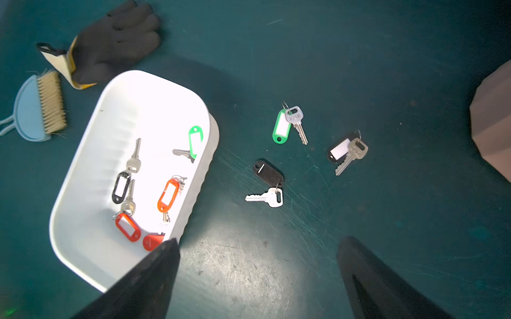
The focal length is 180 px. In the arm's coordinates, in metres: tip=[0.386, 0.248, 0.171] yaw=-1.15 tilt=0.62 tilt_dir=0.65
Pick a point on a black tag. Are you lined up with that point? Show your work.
Black tag: pixel (121, 188)
Where the gripper would land if lowered straight down: (277, 208)
Gap right in the picture ~ -0.247 m
Gap up in the picture ~ 0.024 m
Picture right, in the arm's axes = (cos(yaw), sin(yaw)) = (cos(-1.15), sin(-1.15)) = (0.408, -0.913)
Picture up, in the arm's axes = (-sin(yaw), cos(yaw)) = (0.913, 0.408)
Move = gap right * picture right + gap up * picture up = -0.247 * (0.408, -0.913) + 0.024 * (0.913, 0.408) = (-0.079, 0.235) m
Target = tip + move = (0.386, 0.248) + (-0.079, 0.235) = (0.307, 0.483) m
Length of the move = sqrt((-0.079)**2 + 0.235**2) = 0.248 m
Lined up (within 0.02 m)? 0.248 >= 0.02, so no
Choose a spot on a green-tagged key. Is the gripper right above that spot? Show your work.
Green-tagged key: pixel (281, 127)
Where the gripper would land if lowered straight down: (277, 208)
Gap right in the picture ~ 0.007 m
Gap up in the picture ~ 0.107 m
Picture right, in the arm's axes = (cos(yaw), sin(yaw)) = (cos(-1.15), sin(-1.15)) = (0.408, -0.913)
Picture up, in the arm's axes = (-sin(yaw), cos(yaw)) = (0.913, 0.408)
Move = gap right * picture right + gap up * picture up = 0.007 * (0.408, -0.913) + 0.107 * (0.913, 0.408) = (0.101, 0.037) m
Target = tip + move = (0.386, 0.248) + (0.101, 0.037) = (0.487, 0.285) m
Length of the move = sqrt(0.101**2 + 0.037**2) = 0.108 m
Lined up (within 0.02 m)? 0.108 >= 0.02, so no
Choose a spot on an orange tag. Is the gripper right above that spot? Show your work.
Orange tag: pixel (168, 194)
Where the gripper would land if lowered straight down: (277, 208)
Gap right in the picture ~ -0.167 m
Gap up in the picture ~ 0.016 m
Picture right, in the arm's axes = (cos(yaw), sin(yaw)) = (cos(-1.15), sin(-1.15)) = (0.408, -0.913)
Picture up, in the arm's axes = (-sin(yaw), cos(yaw)) = (0.913, 0.408)
Move = gap right * picture right + gap up * picture up = -0.167 * (0.408, -0.913) + 0.016 * (0.913, 0.408) = (-0.054, 0.159) m
Target = tip + move = (0.386, 0.248) + (-0.054, 0.159) = (0.332, 0.407) m
Length of the move = sqrt((-0.054)**2 + 0.159**2) = 0.168 m
Lined up (within 0.02 m)? 0.168 >= 0.02, so no
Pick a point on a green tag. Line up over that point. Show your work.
Green tag: pixel (195, 141)
Where the gripper would land if lowered straight down: (277, 208)
Gap right in the picture ~ -0.123 m
Gap up in the picture ~ 0.091 m
Picture right, in the arm's axes = (cos(yaw), sin(yaw)) = (cos(-1.15), sin(-1.15)) = (0.408, -0.913)
Picture up, in the arm's axes = (-sin(yaw), cos(yaw)) = (0.913, 0.408)
Move = gap right * picture right + gap up * picture up = -0.123 * (0.408, -0.913) + 0.091 * (0.913, 0.408) = (0.033, 0.149) m
Target = tip + move = (0.386, 0.248) + (0.033, 0.149) = (0.419, 0.397) m
Length of the move = sqrt(0.033**2 + 0.149**2) = 0.153 m
Already lined up (within 0.02 m)? 0.153 >= 0.02, so no
